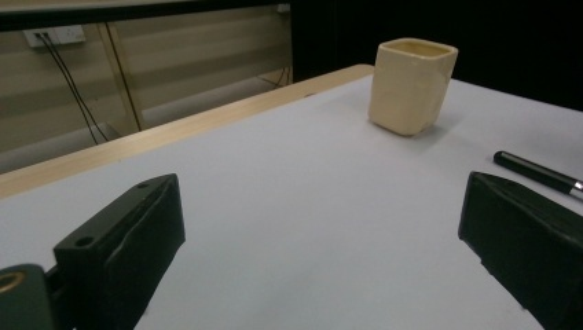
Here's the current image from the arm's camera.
Which one is more distant from the lens: the surface at x=325, y=118 or the surface at x=488, y=158?
[A] the surface at x=488, y=158
[B] the surface at x=325, y=118
B
So how far is the surface at x=246, y=50 from the surface at x=209, y=92?
[A] 16 centimeters
[B] 31 centimeters
[C] 8 centimeters
B
As seen in the photo, which lies farther from the camera: the surface at x=43, y=41 or the surface at x=231, y=15?
[A] the surface at x=43, y=41
[B] the surface at x=231, y=15
B
